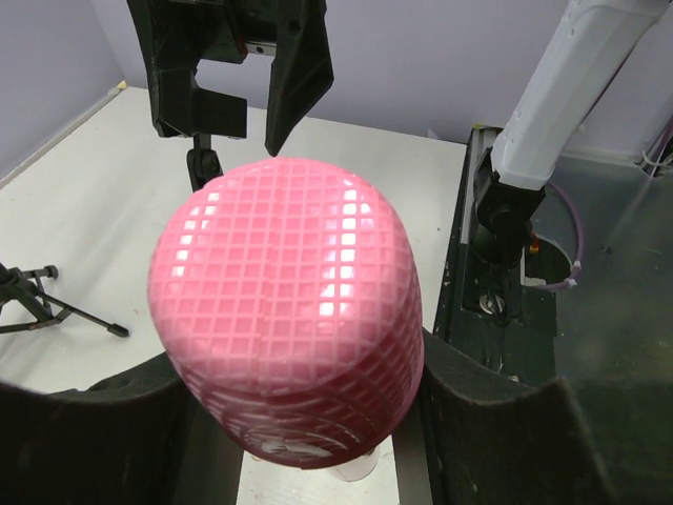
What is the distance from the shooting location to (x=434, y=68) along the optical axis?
2.312 ft

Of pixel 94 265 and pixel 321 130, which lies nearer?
pixel 94 265

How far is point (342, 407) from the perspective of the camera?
0.213ft

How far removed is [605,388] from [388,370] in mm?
37

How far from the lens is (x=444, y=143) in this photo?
74.0cm

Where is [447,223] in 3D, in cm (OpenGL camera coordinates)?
(16.1, 5.0, -61.2)

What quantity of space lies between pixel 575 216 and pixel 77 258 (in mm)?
725

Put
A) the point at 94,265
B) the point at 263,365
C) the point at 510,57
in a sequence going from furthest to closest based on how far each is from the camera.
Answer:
the point at 510,57, the point at 94,265, the point at 263,365

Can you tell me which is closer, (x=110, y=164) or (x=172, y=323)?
(x=172, y=323)

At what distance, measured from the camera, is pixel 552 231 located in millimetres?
603

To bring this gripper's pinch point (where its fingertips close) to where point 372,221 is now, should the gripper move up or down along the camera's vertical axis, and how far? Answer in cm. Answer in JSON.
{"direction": "up", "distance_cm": 2.5}

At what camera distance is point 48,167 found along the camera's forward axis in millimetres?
691

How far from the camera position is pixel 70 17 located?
741mm

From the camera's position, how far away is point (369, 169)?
69.1 cm

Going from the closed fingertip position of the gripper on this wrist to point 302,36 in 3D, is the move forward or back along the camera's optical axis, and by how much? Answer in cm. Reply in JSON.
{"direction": "forward", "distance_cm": 10.9}

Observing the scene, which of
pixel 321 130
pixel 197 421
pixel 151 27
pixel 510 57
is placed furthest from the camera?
pixel 321 130

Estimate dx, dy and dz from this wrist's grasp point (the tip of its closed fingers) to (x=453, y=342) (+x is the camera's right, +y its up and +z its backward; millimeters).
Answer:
(142, -82, -339)

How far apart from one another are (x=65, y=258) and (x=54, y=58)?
1.351ft

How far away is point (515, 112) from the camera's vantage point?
41.7 cm

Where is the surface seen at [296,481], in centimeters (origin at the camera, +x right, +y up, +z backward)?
(-4.2, -21.5, -39.2)

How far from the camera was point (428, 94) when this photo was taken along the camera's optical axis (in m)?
0.741

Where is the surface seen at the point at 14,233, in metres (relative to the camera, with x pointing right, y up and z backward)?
(-0.477, 0.036, -0.597)

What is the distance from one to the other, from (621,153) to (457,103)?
29.5 centimetres

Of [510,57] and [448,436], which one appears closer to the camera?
[448,436]

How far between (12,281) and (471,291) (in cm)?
51.9

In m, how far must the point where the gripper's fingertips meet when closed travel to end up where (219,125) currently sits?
0.193
